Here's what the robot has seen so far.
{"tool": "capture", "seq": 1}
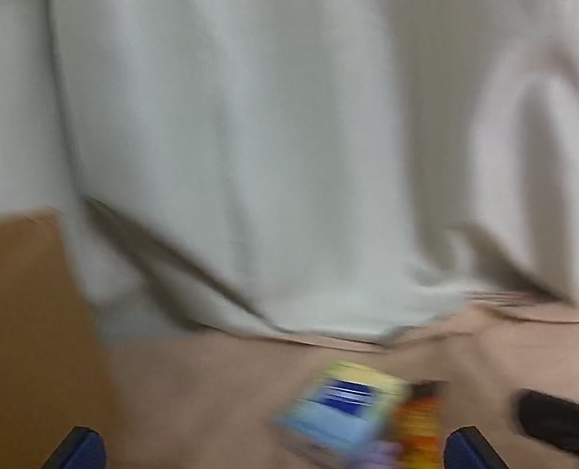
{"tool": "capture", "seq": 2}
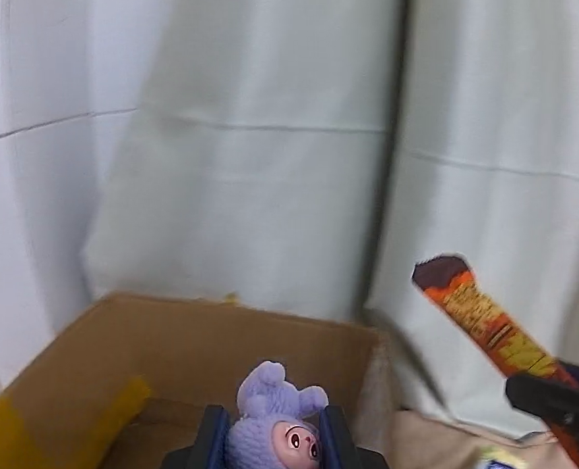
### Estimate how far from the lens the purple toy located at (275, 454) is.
Approximately 8.8 centimeters.

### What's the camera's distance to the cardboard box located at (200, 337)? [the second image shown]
Approximately 32.0 centimeters.

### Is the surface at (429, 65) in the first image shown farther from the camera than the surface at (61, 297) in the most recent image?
No.

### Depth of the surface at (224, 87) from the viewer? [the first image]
Approximately 24.0 centimeters.

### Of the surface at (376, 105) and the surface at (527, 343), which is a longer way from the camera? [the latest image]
The surface at (376, 105).

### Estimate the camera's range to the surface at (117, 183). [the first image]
Approximately 23.6 centimeters.

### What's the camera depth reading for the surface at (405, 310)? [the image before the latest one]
Approximately 34.8 centimeters.

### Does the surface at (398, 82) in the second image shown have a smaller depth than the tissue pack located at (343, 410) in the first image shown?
No.

